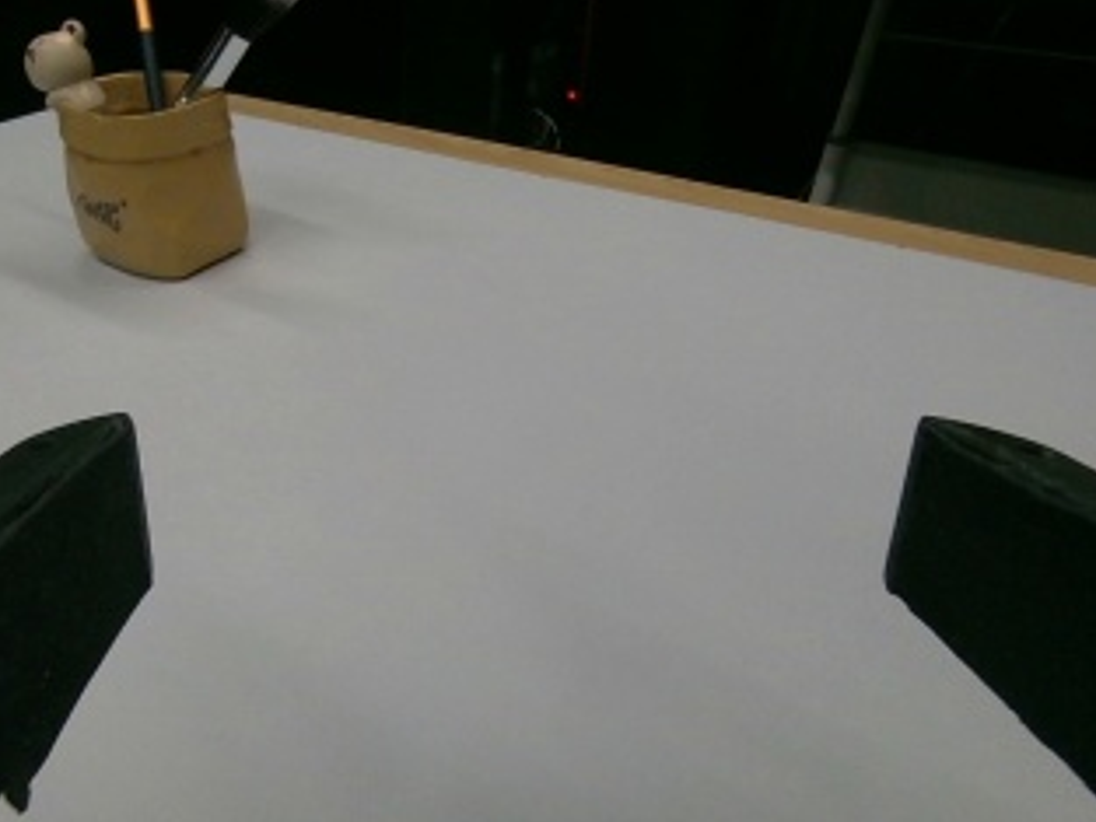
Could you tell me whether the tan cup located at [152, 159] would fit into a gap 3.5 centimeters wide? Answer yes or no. no
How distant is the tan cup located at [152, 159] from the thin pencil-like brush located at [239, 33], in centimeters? ~6.7 centimeters
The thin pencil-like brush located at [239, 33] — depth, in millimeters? The depth is 328 millimeters.
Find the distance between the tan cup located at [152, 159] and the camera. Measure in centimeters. About 32.6 centimeters from the camera.
